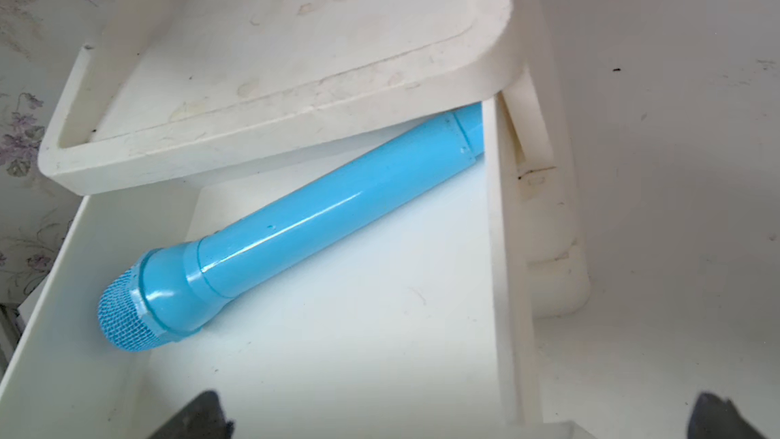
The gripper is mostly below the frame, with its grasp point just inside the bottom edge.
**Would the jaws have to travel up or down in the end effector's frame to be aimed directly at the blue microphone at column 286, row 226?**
Down

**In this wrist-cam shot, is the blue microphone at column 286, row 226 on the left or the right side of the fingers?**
Left

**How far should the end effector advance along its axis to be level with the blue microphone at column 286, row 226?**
14.0 centimeters

